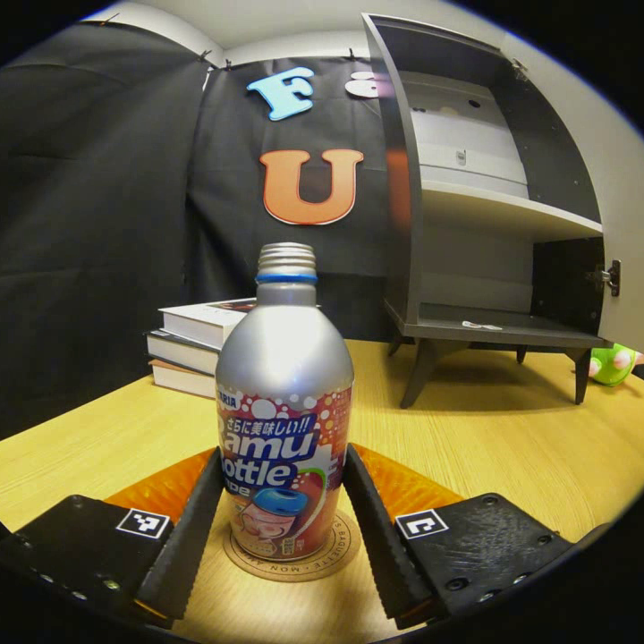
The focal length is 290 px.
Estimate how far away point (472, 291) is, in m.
0.506
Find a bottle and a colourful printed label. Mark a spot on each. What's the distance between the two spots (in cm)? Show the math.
Bottle: pixel (283, 372), depth: about 9.4 cm
Colourful printed label: pixel (280, 432), depth: about 9.2 cm
Difference in the image plane: about 2.4 cm
Depth difference = 9.4 - 9.2 = 0.2 cm
Total distance = sqrt(difference in the image plane^2 + depth difference^2) = sqrt(2.4^2 + 0.2^2) = 2.4 cm
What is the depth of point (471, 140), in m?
0.438
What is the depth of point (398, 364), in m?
0.532
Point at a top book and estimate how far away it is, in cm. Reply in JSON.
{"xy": [205, 323], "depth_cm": 36.5}
